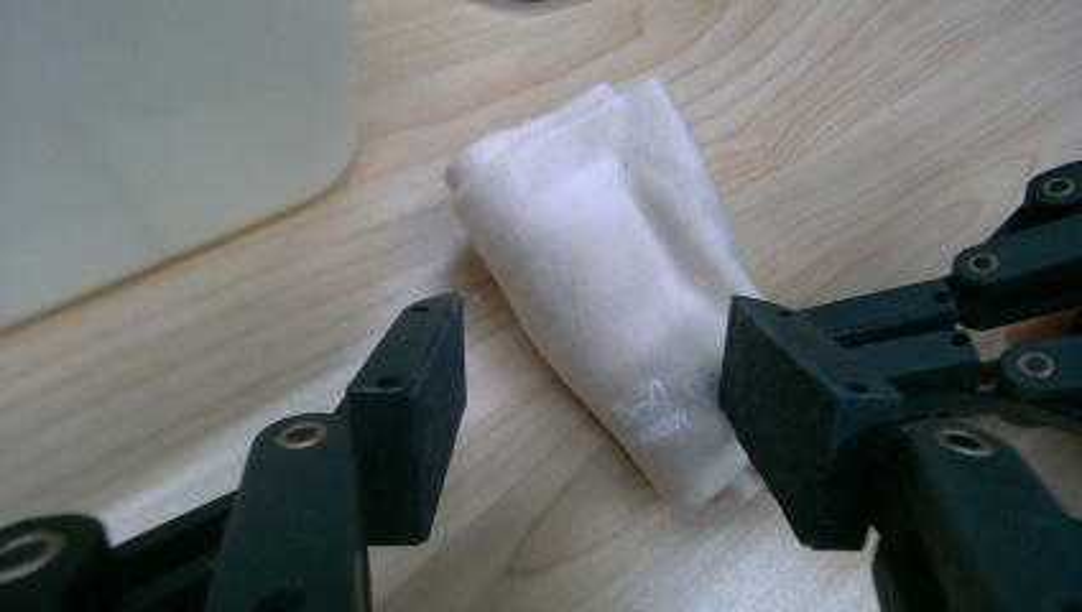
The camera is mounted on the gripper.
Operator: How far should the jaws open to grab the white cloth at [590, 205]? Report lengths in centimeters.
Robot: 4.8
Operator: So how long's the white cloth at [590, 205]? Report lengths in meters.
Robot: 0.093
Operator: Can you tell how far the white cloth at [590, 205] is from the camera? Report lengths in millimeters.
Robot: 118
